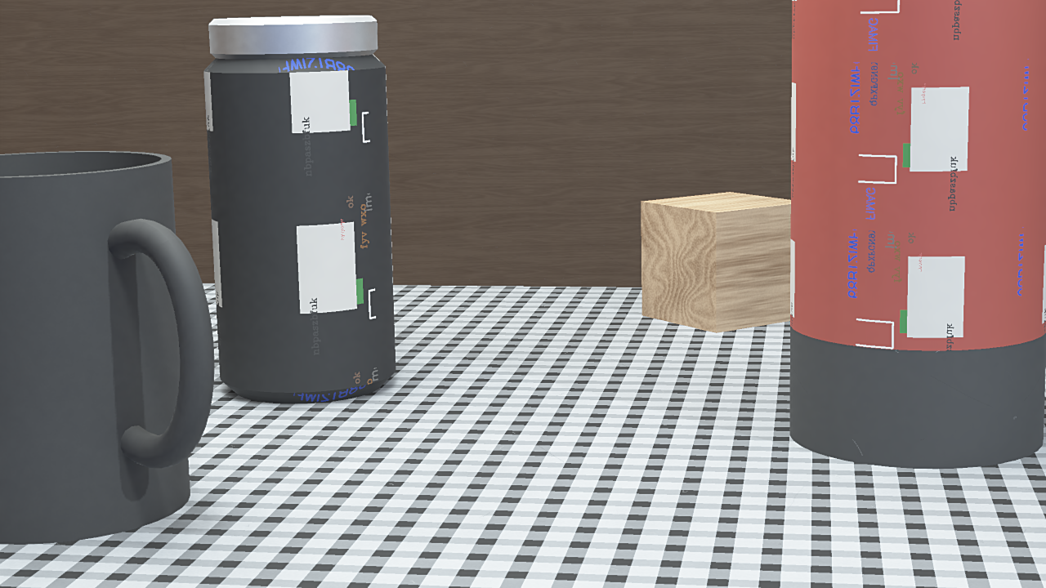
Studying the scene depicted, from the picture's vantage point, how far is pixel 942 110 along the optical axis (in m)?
0.54

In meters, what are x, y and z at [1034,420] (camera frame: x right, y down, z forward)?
(0.174, 0.043, 0.580)

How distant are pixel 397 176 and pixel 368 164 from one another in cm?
302.0

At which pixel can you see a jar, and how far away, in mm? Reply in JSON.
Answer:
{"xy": [300, 207], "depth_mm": 654}

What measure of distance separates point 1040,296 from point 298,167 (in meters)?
0.28

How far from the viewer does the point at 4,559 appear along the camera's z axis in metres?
0.49

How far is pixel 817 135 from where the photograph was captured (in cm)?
56.9

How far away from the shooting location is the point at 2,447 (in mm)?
501

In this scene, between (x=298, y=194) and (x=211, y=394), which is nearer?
(x=211, y=394)

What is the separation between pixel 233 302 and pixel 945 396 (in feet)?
0.91

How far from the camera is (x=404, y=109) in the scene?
3647 mm

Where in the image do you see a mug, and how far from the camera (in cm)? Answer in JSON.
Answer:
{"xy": [96, 346], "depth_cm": 50.4}

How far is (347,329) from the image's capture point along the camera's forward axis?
0.67 meters

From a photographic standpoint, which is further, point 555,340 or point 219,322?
point 555,340

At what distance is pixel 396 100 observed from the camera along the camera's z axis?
143.45 inches

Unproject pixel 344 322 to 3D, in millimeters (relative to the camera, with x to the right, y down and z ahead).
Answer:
(-70, 11, 667)

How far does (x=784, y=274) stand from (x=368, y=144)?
241 millimetres

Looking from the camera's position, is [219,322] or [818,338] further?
[219,322]

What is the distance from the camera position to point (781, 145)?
364.9 cm
